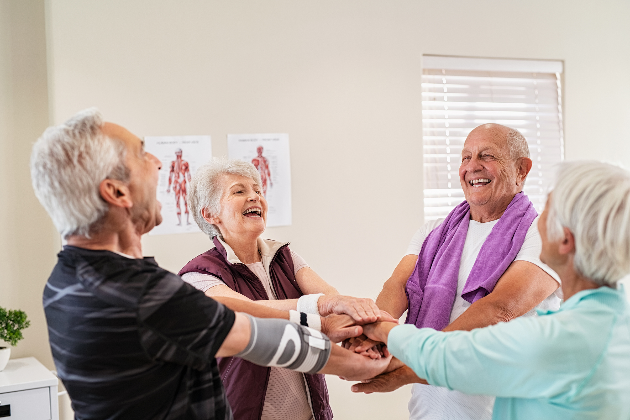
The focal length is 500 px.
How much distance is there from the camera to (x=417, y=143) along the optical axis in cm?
337

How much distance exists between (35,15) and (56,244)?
137cm

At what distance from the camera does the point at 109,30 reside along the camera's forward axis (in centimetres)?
283

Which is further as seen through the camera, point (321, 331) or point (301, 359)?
point (321, 331)

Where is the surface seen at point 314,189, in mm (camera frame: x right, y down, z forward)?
(-4, -133, 3188)

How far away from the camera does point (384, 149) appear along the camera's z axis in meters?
3.30

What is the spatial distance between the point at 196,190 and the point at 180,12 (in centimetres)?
149

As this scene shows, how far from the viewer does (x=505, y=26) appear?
3.51 m

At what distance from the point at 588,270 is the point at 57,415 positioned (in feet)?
8.04

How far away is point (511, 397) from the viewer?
113 centimetres

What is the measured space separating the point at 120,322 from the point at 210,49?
7.71 ft

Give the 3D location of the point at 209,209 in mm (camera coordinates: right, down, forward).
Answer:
(-409, -2, 1939)

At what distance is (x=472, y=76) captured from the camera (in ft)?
11.6

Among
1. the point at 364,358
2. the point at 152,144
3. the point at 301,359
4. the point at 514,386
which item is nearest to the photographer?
the point at 514,386

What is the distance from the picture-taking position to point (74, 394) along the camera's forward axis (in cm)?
104

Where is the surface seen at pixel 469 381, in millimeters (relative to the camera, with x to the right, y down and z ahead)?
(326, 363, 1057)

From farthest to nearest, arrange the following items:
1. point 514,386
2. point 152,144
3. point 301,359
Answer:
point 152,144 → point 301,359 → point 514,386

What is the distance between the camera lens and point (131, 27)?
113 inches

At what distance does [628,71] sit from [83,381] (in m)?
4.17

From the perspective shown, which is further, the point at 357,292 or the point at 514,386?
the point at 357,292

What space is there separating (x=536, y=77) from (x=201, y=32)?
2382 mm

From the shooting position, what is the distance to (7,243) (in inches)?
114

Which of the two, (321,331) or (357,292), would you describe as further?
(357,292)
